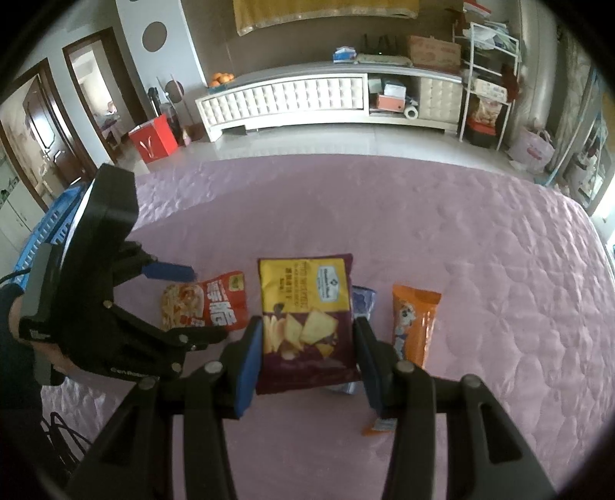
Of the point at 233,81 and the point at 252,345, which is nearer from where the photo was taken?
the point at 252,345

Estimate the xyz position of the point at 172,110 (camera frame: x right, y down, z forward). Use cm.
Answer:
(-114.3, -125.9, 142.7)

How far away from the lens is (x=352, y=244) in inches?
8.45

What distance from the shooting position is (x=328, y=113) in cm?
121.0

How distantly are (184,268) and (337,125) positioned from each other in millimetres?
1406

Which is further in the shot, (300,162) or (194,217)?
(300,162)

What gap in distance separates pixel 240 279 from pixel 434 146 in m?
1.318

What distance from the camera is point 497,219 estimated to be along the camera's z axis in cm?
20.2

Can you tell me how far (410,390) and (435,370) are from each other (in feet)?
0.341

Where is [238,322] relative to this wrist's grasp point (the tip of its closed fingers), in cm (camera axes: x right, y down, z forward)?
(-5.9, 1.5, 5.6)

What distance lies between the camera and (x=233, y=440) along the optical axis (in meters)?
0.129

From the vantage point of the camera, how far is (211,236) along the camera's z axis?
25.1 centimetres

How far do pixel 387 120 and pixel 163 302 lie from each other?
1445mm

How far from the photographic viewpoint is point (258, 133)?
1.400m

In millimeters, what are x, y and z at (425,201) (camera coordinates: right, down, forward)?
(131, -67, 233)

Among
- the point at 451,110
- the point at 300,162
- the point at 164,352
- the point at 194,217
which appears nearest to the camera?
the point at 164,352

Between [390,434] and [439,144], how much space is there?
4.634 ft

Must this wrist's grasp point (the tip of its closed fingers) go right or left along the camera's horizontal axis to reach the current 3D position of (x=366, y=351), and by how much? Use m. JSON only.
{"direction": "right", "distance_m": 0.022}

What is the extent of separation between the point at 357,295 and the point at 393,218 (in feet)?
0.343

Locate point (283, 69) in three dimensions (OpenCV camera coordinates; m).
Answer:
(-0.161, -1.231, 1.129)

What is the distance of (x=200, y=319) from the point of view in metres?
0.188

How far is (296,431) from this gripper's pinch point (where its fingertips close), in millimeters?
81

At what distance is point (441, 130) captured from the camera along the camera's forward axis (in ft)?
3.803

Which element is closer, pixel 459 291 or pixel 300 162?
pixel 459 291

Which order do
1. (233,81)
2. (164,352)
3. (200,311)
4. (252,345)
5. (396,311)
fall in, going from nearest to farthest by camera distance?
(252,345) → (164,352) → (396,311) → (200,311) → (233,81)

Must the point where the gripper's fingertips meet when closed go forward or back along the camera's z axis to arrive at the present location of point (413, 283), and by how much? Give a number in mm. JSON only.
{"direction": "forward", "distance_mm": 52}

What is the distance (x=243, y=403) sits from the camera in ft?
0.219
